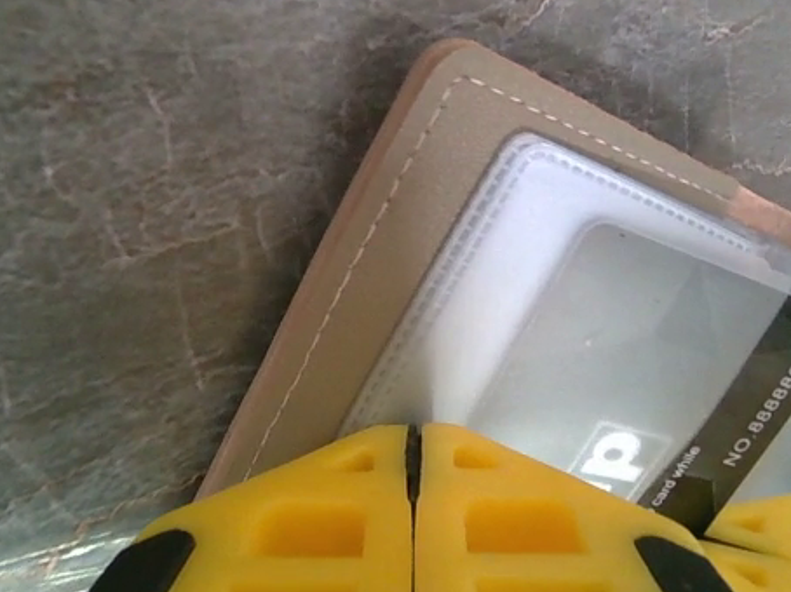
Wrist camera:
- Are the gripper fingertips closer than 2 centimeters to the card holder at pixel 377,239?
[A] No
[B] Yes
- [A] No
